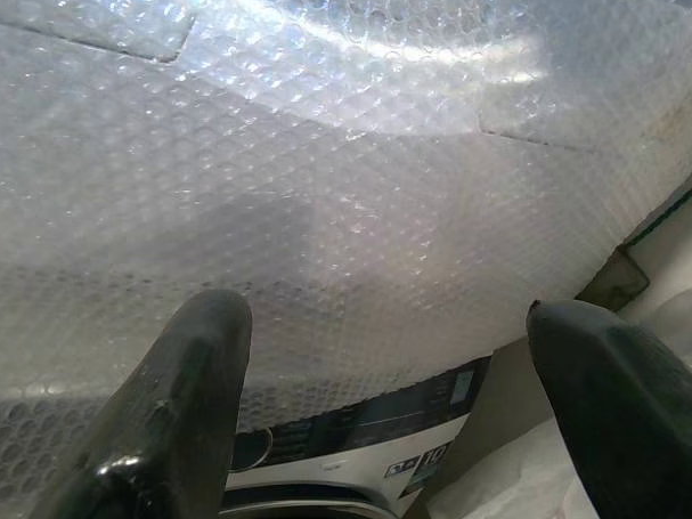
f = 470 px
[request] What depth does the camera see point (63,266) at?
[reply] 7.8 in
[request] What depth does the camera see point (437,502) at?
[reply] 25.4 in
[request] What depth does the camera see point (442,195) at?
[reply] 9.5 in
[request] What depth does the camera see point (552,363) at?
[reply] 3.5 in
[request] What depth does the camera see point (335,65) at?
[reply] 7.6 in
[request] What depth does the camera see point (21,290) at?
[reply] 7.8 in
